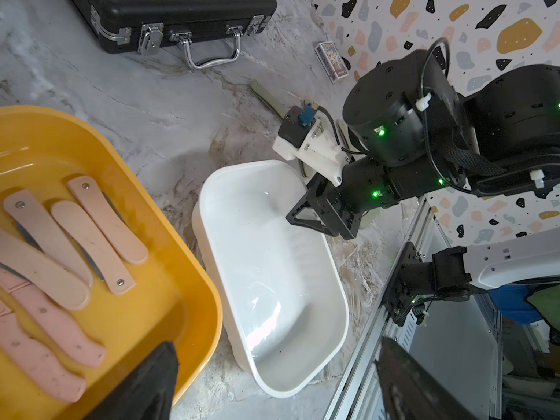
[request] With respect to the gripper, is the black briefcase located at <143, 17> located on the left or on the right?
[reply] Left
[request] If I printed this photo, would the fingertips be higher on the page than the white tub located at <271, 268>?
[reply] No
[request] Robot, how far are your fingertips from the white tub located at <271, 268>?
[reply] About 26.0 cm
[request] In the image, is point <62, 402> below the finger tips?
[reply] Yes
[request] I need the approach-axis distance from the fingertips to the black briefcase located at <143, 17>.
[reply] About 27.3 cm
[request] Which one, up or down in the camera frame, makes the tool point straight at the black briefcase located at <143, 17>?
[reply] Up
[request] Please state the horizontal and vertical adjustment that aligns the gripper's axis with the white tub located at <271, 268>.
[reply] 1.0 cm left, 13.9 cm down
